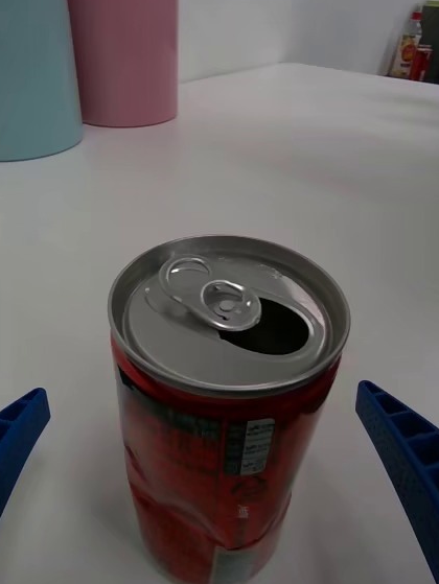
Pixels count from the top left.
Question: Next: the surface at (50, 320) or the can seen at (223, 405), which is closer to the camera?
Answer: can seen at (223, 405)

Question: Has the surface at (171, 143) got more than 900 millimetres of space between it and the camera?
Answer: No

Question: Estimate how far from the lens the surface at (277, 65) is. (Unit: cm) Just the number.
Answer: 94.2

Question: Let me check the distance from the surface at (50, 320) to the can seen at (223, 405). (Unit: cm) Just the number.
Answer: 18.0

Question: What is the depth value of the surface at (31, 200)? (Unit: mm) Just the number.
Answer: 352

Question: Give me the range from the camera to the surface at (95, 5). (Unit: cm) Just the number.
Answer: 43.9

